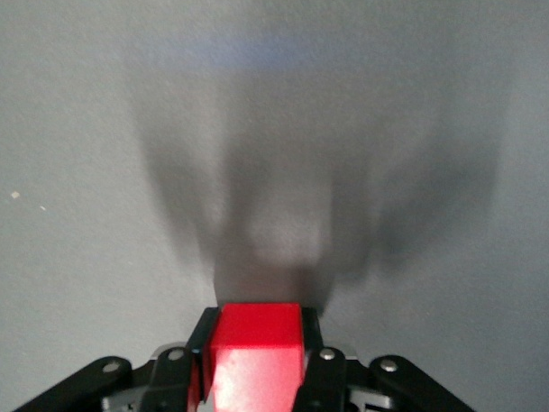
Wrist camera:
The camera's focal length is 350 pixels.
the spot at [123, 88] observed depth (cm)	13.2
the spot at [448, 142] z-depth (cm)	13.3
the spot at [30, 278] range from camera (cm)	16.4
